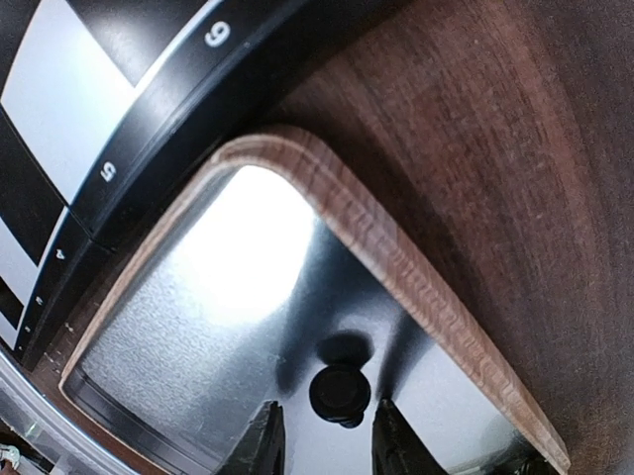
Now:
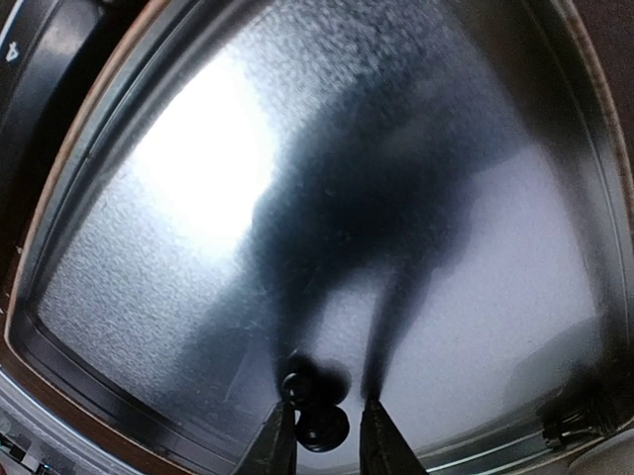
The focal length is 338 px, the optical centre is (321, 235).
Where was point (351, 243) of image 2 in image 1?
[286, 364]
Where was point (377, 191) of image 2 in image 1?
[296, 339]
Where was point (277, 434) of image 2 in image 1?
on the gripper
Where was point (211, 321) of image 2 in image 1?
[208, 393]
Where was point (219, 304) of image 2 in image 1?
[212, 385]
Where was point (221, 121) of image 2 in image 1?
[196, 294]
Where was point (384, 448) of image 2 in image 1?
on the gripper
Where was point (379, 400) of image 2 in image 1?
on the gripper
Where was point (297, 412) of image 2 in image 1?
on the gripper
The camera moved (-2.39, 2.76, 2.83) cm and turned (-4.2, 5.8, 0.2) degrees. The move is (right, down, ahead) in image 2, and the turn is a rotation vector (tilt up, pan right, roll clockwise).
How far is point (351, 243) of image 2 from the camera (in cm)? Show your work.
Same point in image 1: (286, 364)
Lens distortion: too large to triangulate
Depth ≈ 6.1 cm
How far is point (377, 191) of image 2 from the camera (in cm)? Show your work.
Same point in image 1: (296, 339)
Lens distortion: small
Without the rotation = (296, 339) rotated by (4.2, -5.8, -0.2) degrees = (262, 314)
Disparity in y = 314 - 191 = 123 px
Pixels from centre = 314 - 235 = 79 px
Depth = (focal length * move down - pixels from centre * move ahead) / disparity = (338 * 2.76 - 79 * 2.83) / 123 = (932.88 - 223.57) / 123 = 709.31 / 123 = 5.8 cm
